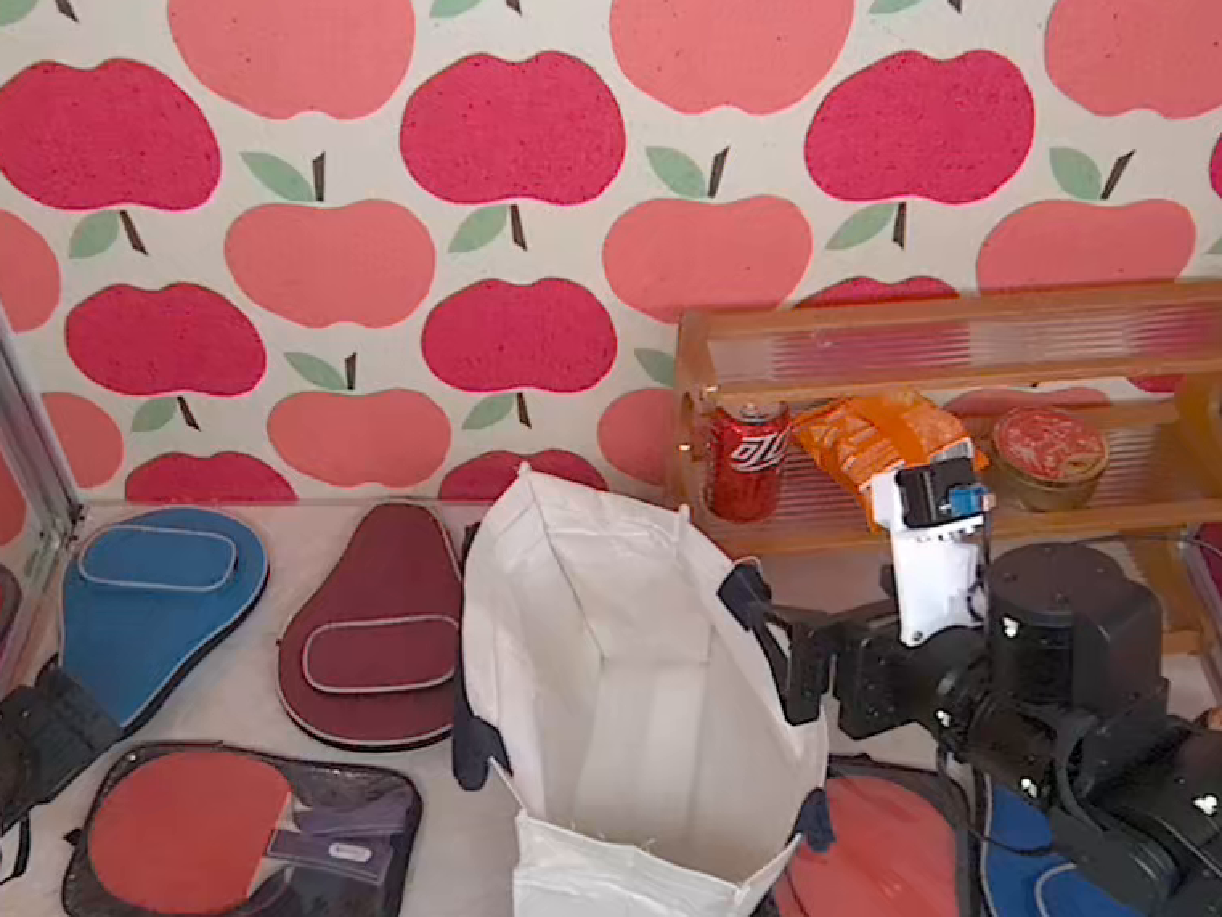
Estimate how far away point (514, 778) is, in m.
0.775
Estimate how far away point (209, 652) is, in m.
1.092
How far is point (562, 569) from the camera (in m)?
0.985
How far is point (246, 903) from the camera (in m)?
0.922
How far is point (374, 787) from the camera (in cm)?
100.0
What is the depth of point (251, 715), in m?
1.060
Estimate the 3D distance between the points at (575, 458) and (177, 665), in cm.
44.6
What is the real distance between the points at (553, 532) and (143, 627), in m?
0.422
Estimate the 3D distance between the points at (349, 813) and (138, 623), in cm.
29.5
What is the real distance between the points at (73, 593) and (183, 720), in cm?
17.3
